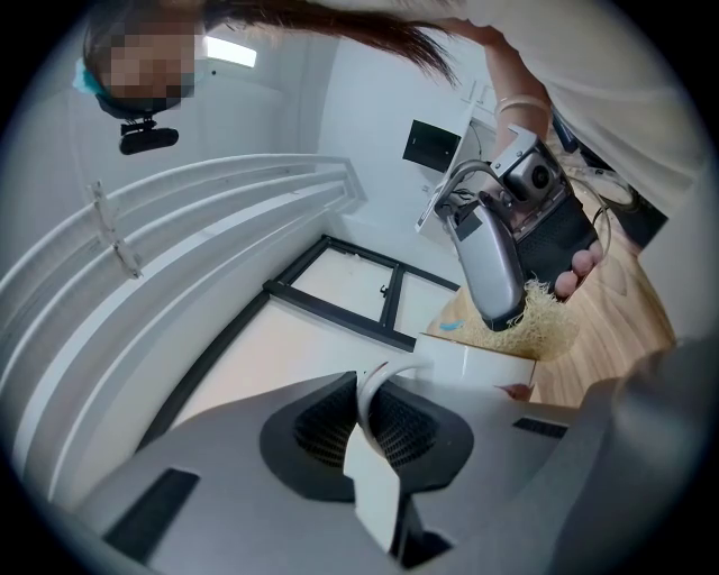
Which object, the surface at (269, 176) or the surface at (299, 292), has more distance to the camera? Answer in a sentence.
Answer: Between the surface at (269, 176) and the surface at (299, 292), the greater distance from the camera belongs to the surface at (269, 176).
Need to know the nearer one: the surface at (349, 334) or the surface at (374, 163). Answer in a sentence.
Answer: Between the surface at (349, 334) and the surface at (374, 163), the one that comes first in depth is the surface at (349, 334).
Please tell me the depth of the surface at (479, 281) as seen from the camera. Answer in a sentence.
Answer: Relative to the camera, the surface at (479, 281) sits at a depth of 7.6 cm.
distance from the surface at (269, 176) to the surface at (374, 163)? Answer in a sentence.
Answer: The surface at (374, 163) lies at a distance from the surface at (269, 176) of about 132.9 cm.
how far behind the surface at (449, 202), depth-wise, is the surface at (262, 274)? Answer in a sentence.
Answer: Seen from the camera, the surface at (262, 274) lies further off than the surface at (449, 202) by about 91.3 cm.
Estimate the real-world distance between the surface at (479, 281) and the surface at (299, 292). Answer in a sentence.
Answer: The surface at (479, 281) and the surface at (299, 292) sit about 114.3 cm from each other.
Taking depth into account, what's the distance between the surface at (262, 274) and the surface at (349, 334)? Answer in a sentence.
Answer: The surface at (262, 274) and the surface at (349, 334) sit about 70.2 cm from each other.
